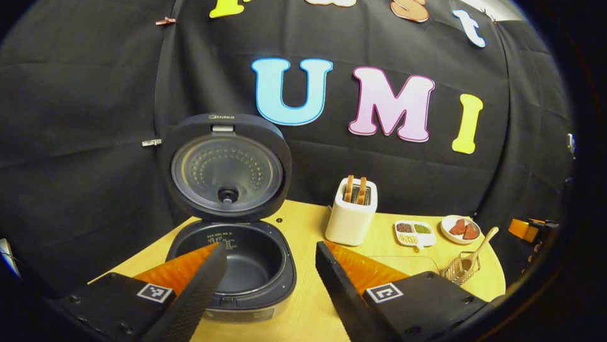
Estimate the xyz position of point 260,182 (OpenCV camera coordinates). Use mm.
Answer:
(-82, 26, 380)

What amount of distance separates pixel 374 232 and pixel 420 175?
0.362 metres

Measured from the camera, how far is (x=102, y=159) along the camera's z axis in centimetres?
50.3

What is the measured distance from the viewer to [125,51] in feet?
1.482

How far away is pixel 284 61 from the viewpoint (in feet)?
2.341

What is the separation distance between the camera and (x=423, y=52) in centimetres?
60.5

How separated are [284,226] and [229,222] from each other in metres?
0.297

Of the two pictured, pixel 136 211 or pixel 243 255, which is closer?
pixel 243 255

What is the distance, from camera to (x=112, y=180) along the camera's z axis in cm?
57.1

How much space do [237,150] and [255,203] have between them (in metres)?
0.143

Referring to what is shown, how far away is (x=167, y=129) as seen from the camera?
0.809 meters

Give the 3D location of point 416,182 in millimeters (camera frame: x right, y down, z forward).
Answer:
(502, 69, 795)

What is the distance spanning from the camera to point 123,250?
0.615 metres

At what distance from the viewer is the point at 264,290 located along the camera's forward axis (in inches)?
9.98

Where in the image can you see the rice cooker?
(231, 266)

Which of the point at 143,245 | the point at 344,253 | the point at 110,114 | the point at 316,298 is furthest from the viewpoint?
the point at 143,245

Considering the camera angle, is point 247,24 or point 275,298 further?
point 247,24

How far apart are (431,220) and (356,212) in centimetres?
46.8
